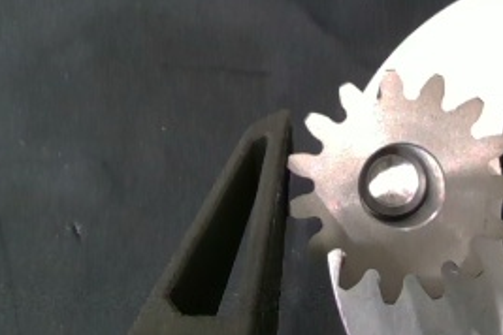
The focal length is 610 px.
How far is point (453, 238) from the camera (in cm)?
10.5
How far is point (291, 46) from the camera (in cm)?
17.3
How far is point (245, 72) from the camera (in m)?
0.17
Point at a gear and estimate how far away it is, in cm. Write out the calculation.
Position in the image: (409, 192)
Edge pixels: (345, 84), (452, 268)
Span in the image = sqrt((452 - 345)^2 + (268 - 84)^2) = 213 px
True span: about 3.7 cm
Depth = focal length * true span / span in the image = 610 * 3.7 / 213 = 10.6 cm
